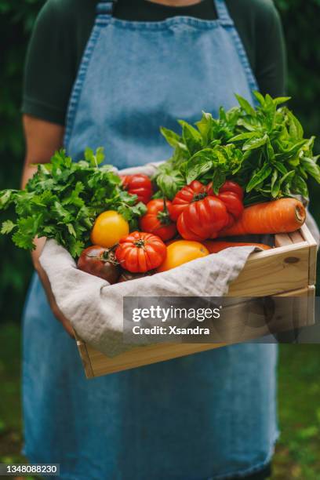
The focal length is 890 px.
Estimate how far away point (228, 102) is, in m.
1.53
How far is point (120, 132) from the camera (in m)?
1.52
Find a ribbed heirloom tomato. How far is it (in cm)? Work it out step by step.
Location: (206, 209)
Edges: (172, 219), (242, 196)
Apparent size = √((242 − 172)² + (219 − 196)²) = 74 px
Real size ≈ 10.9 cm
Depth = focal length × real size / apparent size = 890 × 10.9 / 74 = 131.1 cm
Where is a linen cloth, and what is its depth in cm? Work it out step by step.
Location: (107, 298)
Edges: (57, 303), (241, 270)
Apparent size = √((241 − 57)² + (303 − 270)²) = 187 px
Real size ≈ 25.6 cm
Depth = focal length × real size / apparent size = 890 × 25.6 / 187 = 121.8 cm
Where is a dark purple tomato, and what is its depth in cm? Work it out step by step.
Location: (100, 263)
Edges: (81, 252), (119, 274)
Apparent size = √((119 − 81)² + (274 − 252)²) = 44 px
Real size ≈ 6.3 cm
Depth = focal length × real size / apparent size = 890 × 6.3 / 44 = 127.4 cm
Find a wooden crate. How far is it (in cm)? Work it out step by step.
Location: (250, 281)
Edges: (88, 376), (316, 256)
Apparent size = √((316 − 88)² + (376 − 256)²) = 258 px
Real size ≈ 37.0 cm
Depth = focal length × real size / apparent size = 890 × 37.0 / 258 = 127.6 cm
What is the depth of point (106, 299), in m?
1.23
